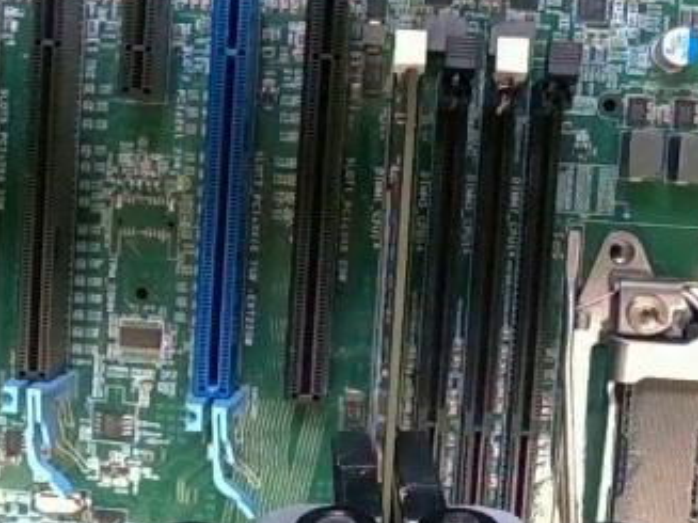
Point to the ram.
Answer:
(398, 252)

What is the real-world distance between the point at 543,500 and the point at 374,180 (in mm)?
81

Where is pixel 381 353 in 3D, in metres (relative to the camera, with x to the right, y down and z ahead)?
(0.007, 0.021, 0.192)

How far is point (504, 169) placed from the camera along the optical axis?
18.5 centimetres

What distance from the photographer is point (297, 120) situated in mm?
188

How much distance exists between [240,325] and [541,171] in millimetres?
75

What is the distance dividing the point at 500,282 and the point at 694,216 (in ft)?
0.15

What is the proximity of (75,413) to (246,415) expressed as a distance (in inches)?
1.59

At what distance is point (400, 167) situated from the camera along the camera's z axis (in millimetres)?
186

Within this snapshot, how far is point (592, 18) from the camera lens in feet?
0.61

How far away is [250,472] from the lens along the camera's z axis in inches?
7.73

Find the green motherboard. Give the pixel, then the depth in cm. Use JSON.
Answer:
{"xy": [146, 276], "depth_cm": 19.3}

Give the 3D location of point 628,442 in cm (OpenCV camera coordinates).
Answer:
(6.2, 4.0, 19.0)

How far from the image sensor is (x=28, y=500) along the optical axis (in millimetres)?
199

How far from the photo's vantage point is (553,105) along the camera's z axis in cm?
18.0

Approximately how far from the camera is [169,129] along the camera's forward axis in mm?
190
